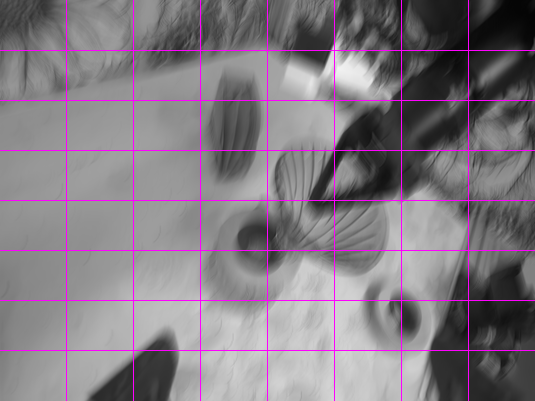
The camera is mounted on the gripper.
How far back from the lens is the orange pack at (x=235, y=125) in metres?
0.429 meters
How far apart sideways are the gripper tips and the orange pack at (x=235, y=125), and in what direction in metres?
0.107 meters to the left
